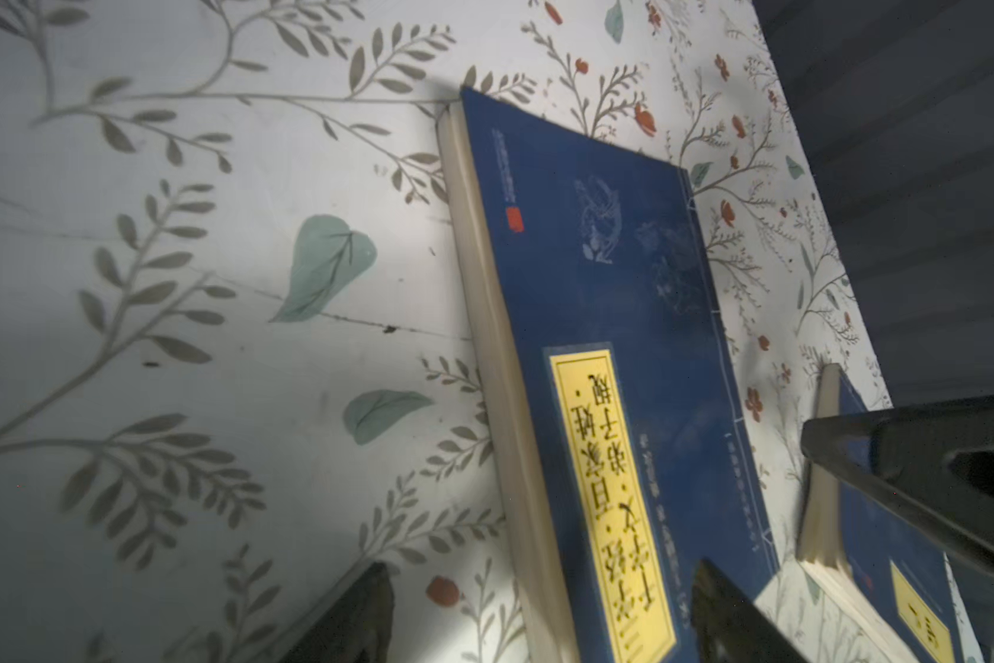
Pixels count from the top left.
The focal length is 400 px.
1. The gripper needs to line up with the blue notebook at (607, 290); what side-to-side move does that take?
Maybe 2.7 centimetres to the right.
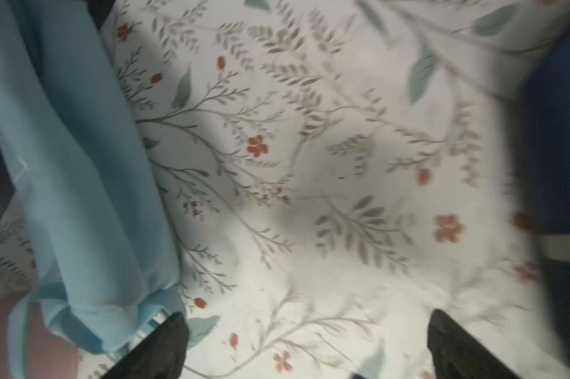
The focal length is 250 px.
2. The gripper needs to line up with the bag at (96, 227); what side-to-side move does that take?
Maybe 9.6 centimetres to the left.
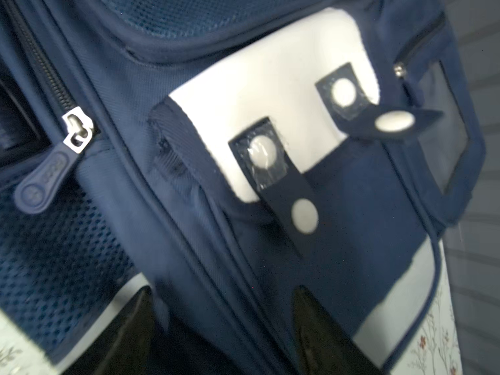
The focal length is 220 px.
3. The gripper needs to line up with the zip at (37, 189); what side-to-side move does that take?
Maybe 7.5 centimetres to the left.
